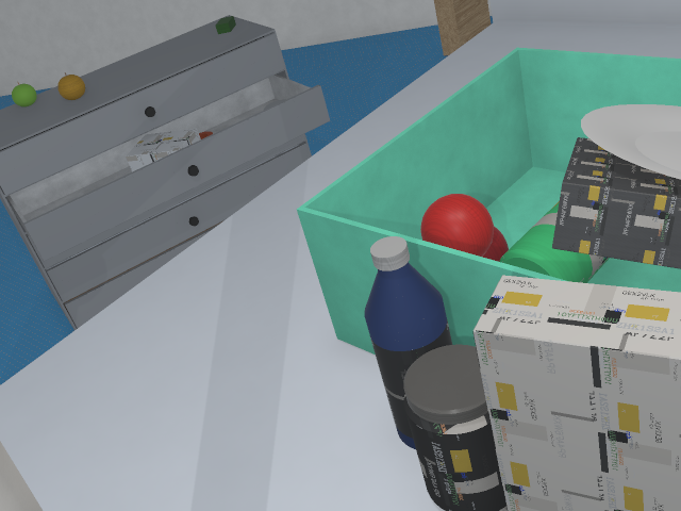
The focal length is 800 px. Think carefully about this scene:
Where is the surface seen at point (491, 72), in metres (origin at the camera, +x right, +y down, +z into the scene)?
(0.182, -0.220, 0.965)

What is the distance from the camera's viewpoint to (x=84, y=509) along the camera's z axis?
30.17 inches

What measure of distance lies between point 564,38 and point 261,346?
34.52 inches

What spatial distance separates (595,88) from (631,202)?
341 millimetres

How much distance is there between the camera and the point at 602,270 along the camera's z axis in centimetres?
86.6

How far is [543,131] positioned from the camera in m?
1.04

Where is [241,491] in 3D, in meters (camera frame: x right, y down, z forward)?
(-0.092, 0.217, 0.738)

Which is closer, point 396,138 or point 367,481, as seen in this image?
point 367,481

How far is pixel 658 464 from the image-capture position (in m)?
0.50

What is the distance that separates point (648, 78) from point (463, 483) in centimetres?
52.8

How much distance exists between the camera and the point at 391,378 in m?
0.69

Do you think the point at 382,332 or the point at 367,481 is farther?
the point at 367,481

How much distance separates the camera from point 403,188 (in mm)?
897

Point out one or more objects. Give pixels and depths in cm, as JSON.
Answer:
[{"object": "jar", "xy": [453, 430], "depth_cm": 59.3}]

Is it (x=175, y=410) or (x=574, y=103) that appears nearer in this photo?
(x=175, y=410)

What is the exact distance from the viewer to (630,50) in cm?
133.1

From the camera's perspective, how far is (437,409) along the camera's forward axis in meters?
0.59

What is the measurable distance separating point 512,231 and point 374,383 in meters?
0.28
